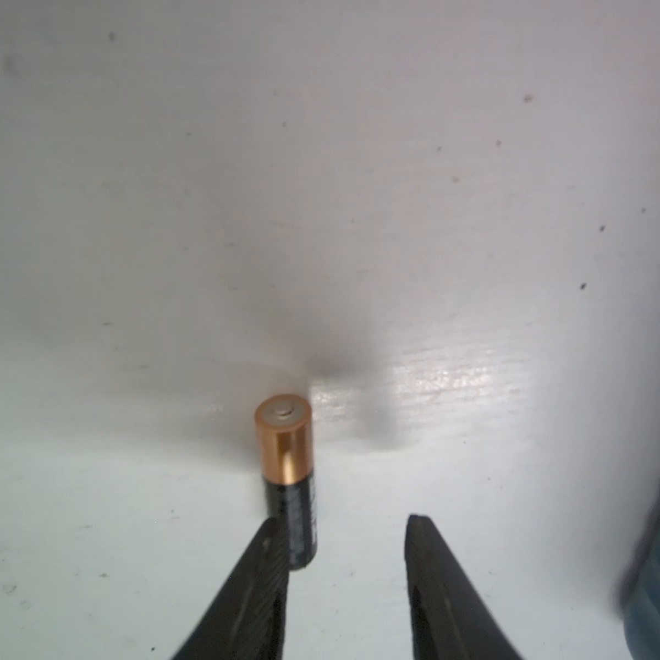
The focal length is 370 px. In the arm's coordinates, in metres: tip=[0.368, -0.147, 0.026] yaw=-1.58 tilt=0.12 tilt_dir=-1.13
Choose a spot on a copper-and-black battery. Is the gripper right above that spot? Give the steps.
Copper-and-black battery: pixel (285, 457)
Where the gripper would land: (346, 481)
Gap right in the image ~ -0.016 m
Gap up in the image ~ 0.021 m
Image right, in the arm's axes = (cos(yaw), sin(yaw)) = (cos(-1.58), sin(-1.58)) = (-0.009, -1.000)
Image up, in the arm's axes = (-sin(yaw), cos(yaw)) = (1.000, -0.009)
Move = gap right * image right + gap up * image up = -0.016 * (-0.009, -1.000) + 0.021 * (1.000, -0.009) = (0.021, 0.016) m
Target = tip + move = (0.368, -0.147) + (0.021, 0.016) = (0.389, -0.131) m
Length of the move = sqrt(0.021**2 + 0.016**2) = 0.026 m
Lined up (within 0.02 m)? 0.026 >= 0.02, so no
